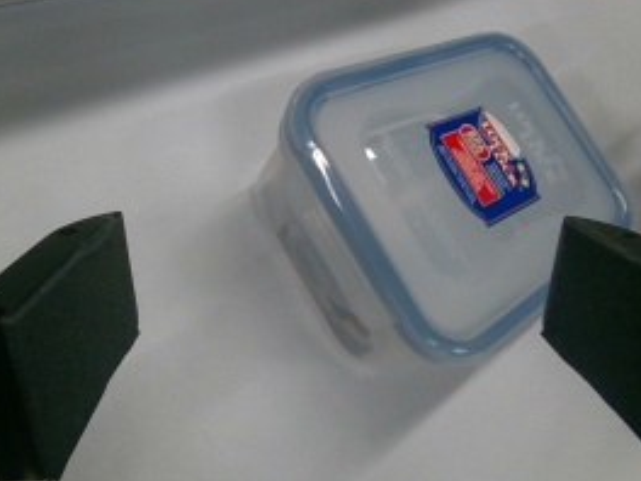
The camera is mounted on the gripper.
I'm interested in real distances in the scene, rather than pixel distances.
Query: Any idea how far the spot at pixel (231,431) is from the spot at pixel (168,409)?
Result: 2.0 cm
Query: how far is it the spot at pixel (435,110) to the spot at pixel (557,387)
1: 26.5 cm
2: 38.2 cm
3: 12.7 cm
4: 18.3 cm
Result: 3
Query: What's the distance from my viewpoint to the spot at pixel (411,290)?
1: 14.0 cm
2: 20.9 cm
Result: 1
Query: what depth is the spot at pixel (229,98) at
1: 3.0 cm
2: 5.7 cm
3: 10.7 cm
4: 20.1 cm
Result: 4
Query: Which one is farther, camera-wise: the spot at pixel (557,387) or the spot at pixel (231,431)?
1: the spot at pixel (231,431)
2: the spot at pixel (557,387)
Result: 2
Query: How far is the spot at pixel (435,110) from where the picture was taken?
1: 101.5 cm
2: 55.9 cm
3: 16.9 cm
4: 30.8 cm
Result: 3
